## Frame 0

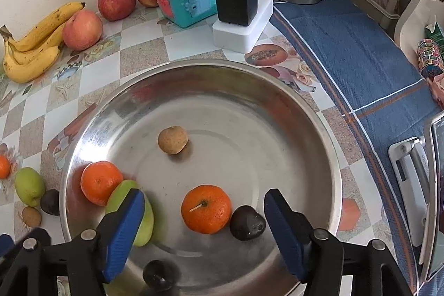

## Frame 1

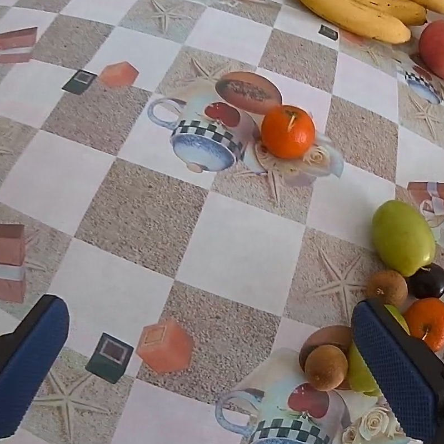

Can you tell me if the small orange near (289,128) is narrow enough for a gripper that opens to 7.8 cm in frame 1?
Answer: yes
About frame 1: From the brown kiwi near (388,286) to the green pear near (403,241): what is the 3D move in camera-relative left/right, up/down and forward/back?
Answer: right 1.1 cm; up 2.7 cm; forward 0.3 cm
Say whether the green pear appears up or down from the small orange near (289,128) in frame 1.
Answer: down
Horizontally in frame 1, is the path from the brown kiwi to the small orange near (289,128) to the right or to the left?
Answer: left
